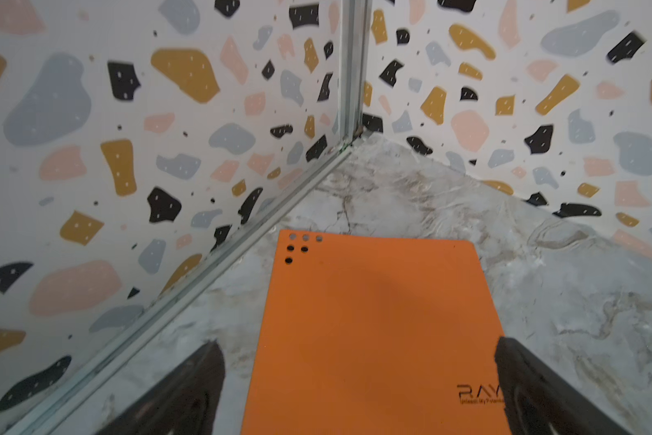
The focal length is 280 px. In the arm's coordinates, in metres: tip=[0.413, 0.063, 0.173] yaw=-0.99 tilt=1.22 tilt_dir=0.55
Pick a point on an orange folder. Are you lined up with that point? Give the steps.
Orange folder: at (371, 317)
Spot straight below the gripper: (341, 426)
Gap right in the image ≈ 0.027 m
Gap up in the image ≈ 0.081 m
Image right, in the arm's axes = (cos(yaw), sin(yaw)) = (cos(-0.99), sin(-0.99)) = (0.549, -0.836)
Image up, in the arm's axes = (-sin(yaw), cos(yaw)) = (0.836, 0.549)
Move = gap right × image right + gap up × image up = 0.027 × (0.549, -0.836) + 0.081 × (0.836, 0.549) = (0.083, 0.022) m
Target = tip + move = (0.413, 0.063) + (0.083, 0.022) = (0.496, 0.085) m
Distance to move = √(0.083² + 0.022²) = 0.086 m
Lined up (within 0.02 m)? 0.086 ≥ 0.02, so no
